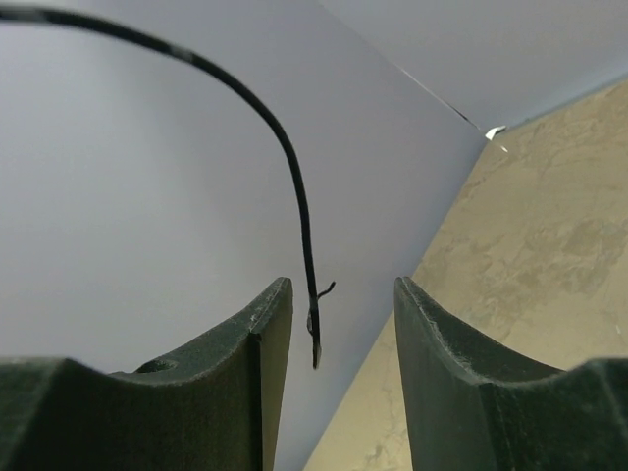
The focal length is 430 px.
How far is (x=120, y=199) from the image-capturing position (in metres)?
0.701

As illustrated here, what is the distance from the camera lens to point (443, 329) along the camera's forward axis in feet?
0.306

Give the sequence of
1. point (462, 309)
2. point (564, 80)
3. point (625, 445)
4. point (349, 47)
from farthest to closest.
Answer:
point (349, 47) > point (564, 80) > point (462, 309) > point (625, 445)

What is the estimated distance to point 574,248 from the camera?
402 millimetres

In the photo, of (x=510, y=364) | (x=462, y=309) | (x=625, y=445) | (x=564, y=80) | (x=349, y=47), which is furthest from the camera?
(x=349, y=47)

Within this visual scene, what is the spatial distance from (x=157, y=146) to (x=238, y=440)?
27.89 inches

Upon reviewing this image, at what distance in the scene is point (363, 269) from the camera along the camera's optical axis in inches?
30.12

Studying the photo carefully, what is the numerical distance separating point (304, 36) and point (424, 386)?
789mm

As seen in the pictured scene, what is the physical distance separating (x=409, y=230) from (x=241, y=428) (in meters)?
0.736

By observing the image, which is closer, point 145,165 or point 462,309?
point 462,309

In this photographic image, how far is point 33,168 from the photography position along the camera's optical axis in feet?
2.221

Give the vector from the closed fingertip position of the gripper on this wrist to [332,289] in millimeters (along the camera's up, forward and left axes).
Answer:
(-79, 603, -23)

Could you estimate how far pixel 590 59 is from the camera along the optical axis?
542mm

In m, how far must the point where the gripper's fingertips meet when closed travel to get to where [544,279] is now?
0.353

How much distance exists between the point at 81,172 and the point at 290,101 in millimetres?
356

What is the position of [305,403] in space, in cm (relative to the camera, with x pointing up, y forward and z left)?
(-29.0, 73.2, 1.3)

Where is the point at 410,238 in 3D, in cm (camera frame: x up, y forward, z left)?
(-0.7, 78.5, -18.1)

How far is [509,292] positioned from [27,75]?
2.470ft

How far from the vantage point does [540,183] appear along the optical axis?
1.735 feet

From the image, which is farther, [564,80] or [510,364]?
[564,80]

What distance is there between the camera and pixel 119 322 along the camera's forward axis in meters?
0.689

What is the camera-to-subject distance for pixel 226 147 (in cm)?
73.7

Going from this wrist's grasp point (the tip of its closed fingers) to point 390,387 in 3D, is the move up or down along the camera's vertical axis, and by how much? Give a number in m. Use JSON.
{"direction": "down", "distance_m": 0.191}

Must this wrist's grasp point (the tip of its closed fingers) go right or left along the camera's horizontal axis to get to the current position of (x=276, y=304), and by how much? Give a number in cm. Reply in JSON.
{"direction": "left", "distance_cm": 2.0}

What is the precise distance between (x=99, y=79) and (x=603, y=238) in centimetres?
73.6

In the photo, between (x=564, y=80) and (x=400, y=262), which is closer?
(x=564, y=80)

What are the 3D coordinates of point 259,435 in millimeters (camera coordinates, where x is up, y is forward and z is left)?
(-43, 92, 12)
